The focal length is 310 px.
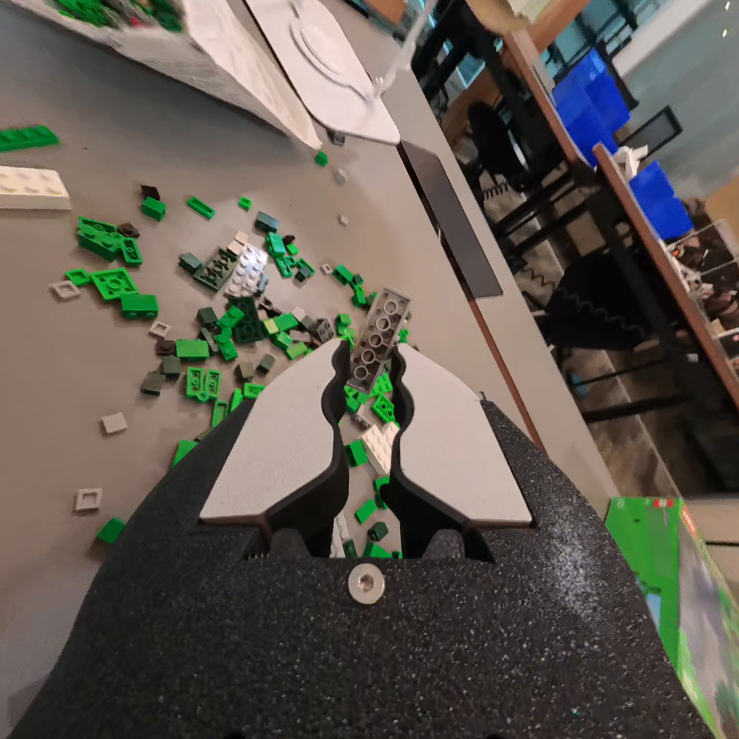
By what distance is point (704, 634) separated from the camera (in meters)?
0.288

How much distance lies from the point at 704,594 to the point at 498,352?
1.059 ft

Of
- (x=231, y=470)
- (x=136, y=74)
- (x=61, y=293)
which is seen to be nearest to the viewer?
(x=231, y=470)

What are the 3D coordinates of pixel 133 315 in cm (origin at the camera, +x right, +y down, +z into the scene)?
(-12.6, -2.9, 16.6)

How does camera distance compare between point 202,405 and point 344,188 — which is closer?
point 202,405

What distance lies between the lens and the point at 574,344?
5.515ft

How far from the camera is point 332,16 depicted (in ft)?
1.438

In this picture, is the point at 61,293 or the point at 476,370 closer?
the point at 61,293

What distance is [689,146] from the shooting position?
8.238ft

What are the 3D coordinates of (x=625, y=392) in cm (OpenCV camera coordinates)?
(260.5, 23.3, 315.8)

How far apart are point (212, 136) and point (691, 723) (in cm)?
35.0

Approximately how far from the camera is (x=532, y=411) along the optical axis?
404 mm

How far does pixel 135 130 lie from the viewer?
0.209 metres

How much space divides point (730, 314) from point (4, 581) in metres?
2.243

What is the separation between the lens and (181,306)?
18.8 centimetres

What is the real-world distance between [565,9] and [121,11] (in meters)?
2.907

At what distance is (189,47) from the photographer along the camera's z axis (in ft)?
0.524
